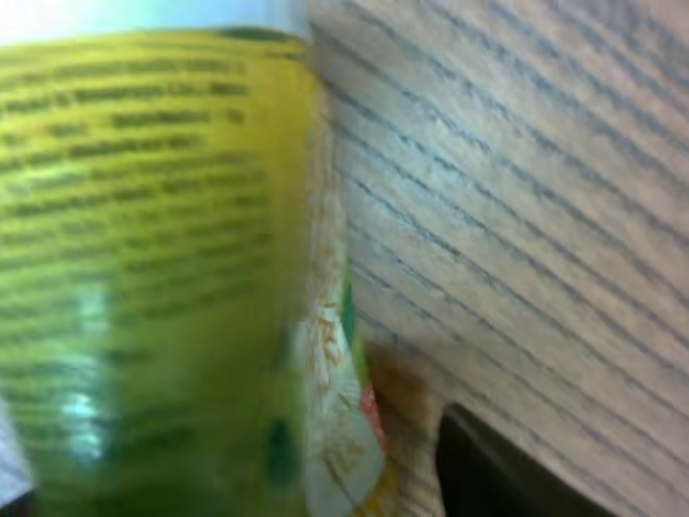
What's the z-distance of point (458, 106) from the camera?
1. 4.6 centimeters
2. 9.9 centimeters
2
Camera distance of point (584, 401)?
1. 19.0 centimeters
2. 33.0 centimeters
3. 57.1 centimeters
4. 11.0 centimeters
4
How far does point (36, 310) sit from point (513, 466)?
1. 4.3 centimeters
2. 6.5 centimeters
2
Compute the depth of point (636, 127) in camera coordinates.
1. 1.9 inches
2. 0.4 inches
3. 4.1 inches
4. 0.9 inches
3
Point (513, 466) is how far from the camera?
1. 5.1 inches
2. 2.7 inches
2
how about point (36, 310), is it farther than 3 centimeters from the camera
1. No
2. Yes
2
